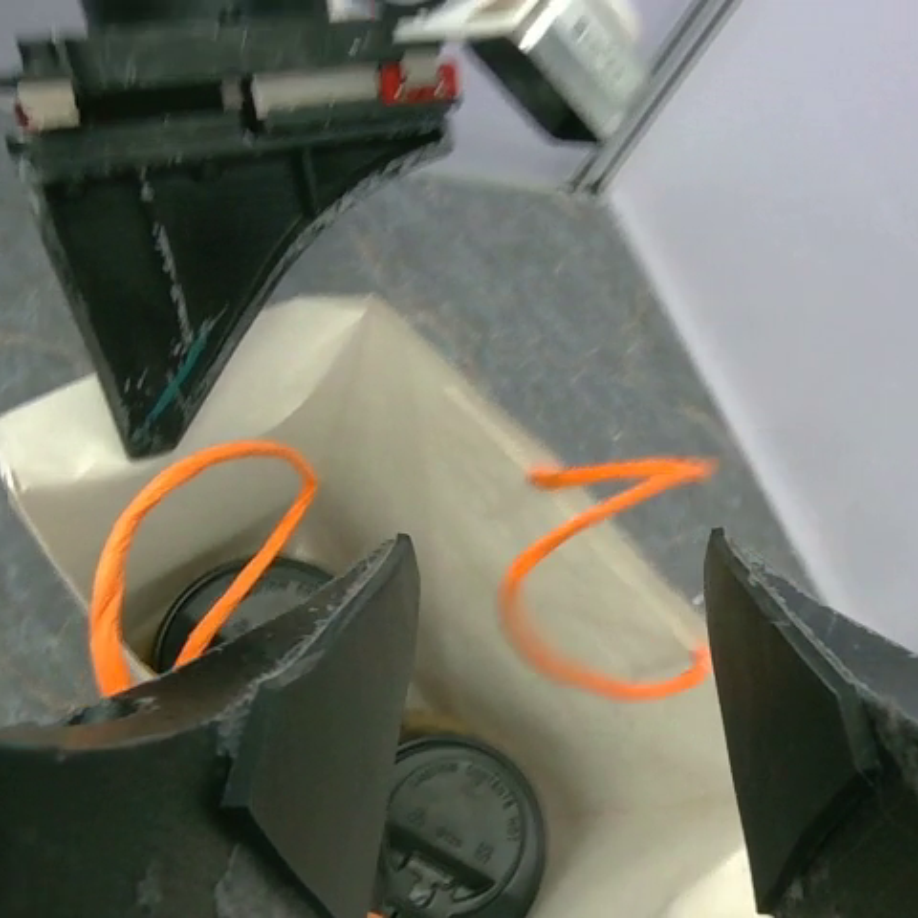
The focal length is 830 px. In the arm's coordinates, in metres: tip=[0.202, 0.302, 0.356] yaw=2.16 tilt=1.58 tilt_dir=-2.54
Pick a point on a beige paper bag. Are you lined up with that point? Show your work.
Beige paper bag: at (339, 387)
Where the gripper would land if lowered straight down: (178, 912)
Error right in the picture ≈ -0.025 m (as if seen from straight overhead; perspective puts the point's pixel right of the landing spot)
Error up in the picture ≈ 0.131 m
Picture right, in the arm's axes = (cos(yaw), sin(yaw)) = (cos(2.16), sin(2.16)) = (-0.556, 0.831)
Picture up, in the arm's axes = (-sin(yaw), cos(yaw)) = (-0.831, -0.556)
Move = error right × picture right + error up × picture up = -0.025 × (-0.556, 0.831) + 0.131 × (-0.831, -0.556) = (-0.095, -0.094) m
Goal = tip + move = (0.202, 0.302) + (-0.095, -0.094) = (0.107, 0.208) m
Distance to move = √((-0.095)² + (-0.094)²) = 0.134 m
Lined up (within 0.02 m)? 0.134 ≥ 0.02, so no
